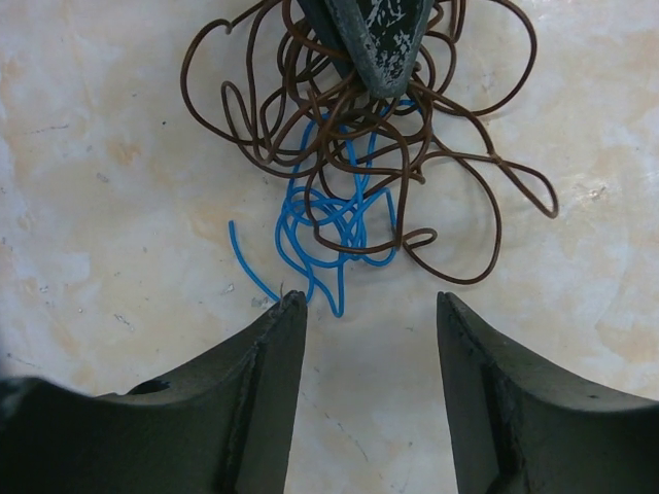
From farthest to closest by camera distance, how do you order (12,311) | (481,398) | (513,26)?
(12,311), (513,26), (481,398)

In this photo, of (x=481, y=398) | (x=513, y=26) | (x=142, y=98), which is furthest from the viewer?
(x=142, y=98)

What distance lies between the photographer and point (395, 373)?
17.5 centimetres

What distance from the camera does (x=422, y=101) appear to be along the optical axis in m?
0.154

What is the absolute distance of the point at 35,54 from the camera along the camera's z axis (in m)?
0.195

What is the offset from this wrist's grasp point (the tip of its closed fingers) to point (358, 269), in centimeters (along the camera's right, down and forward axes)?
(-0.2, -1.1, 2.5)

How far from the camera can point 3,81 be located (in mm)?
201

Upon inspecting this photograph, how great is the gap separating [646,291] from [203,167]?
0.573ft

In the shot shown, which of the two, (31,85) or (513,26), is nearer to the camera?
(513,26)

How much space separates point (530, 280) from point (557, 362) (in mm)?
33

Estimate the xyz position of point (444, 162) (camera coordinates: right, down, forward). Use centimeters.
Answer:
(4.3, -3.1, 16.1)

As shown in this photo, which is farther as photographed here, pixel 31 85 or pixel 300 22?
pixel 31 85

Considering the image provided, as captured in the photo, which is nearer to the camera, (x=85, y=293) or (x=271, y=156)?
(x=271, y=156)

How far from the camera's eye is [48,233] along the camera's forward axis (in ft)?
0.673

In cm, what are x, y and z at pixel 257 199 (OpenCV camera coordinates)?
(-2.8, -1.9, 18.0)

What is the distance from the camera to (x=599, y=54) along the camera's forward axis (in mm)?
144

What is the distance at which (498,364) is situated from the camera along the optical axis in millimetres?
84

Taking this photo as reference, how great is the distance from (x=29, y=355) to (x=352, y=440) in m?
0.153

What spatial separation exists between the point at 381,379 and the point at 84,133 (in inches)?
6.29

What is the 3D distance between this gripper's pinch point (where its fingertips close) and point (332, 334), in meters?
0.037

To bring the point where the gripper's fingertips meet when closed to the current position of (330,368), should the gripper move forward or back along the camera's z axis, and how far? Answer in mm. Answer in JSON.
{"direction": "forward", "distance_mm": 33}

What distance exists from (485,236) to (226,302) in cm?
10.8

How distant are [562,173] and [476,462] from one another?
10.9 centimetres

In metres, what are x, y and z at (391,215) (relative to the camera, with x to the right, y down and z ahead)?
(0.024, -0.012, 0.167)

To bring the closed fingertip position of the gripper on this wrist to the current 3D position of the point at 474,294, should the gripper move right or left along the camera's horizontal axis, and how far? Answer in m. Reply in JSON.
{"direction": "right", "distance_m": 0.041}

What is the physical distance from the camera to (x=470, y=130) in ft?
0.516

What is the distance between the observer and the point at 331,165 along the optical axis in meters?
0.161
